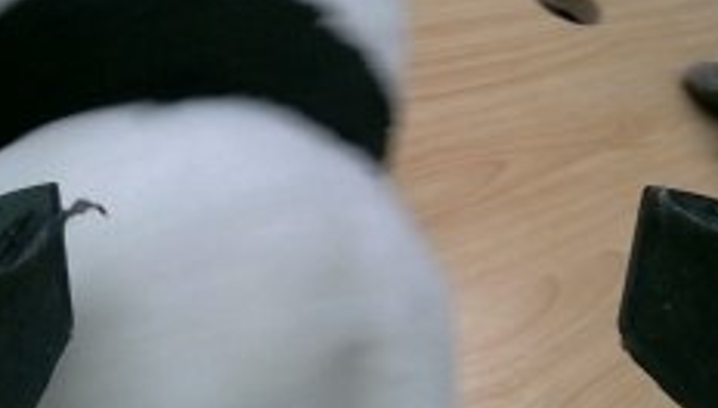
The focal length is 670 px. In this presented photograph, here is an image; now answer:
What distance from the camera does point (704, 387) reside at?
0.084m

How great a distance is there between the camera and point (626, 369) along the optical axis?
273 millimetres

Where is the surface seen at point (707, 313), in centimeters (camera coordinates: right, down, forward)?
(4.0, 1.3, 8.3)

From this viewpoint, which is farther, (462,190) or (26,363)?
(462,190)

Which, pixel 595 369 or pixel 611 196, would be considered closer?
pixel 595 369

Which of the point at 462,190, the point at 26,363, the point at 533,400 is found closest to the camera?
the point at 26,363

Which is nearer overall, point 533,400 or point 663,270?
point 663,270

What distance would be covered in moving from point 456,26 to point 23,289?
353 millimetres

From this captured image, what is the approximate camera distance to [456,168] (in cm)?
31.7

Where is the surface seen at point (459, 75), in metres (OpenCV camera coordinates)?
(0.052, -0.068, 0.366)

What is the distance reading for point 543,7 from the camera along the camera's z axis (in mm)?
440

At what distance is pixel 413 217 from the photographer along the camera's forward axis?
289 millimetres

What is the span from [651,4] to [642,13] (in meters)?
0.020

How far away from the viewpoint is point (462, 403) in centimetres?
24.0

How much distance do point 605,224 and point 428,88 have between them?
0.107m

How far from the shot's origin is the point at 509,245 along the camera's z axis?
0.973 feet

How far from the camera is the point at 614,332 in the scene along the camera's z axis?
0.283m

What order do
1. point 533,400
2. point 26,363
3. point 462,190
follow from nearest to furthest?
point 26,363 < point 533,400 < point 462,190

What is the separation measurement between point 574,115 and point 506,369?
170 mm

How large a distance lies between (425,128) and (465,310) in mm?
101

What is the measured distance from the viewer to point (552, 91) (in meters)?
0.383

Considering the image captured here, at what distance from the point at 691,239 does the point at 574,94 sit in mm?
317

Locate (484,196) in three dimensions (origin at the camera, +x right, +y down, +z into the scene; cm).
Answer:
(5.5, -0.3, 31.2)
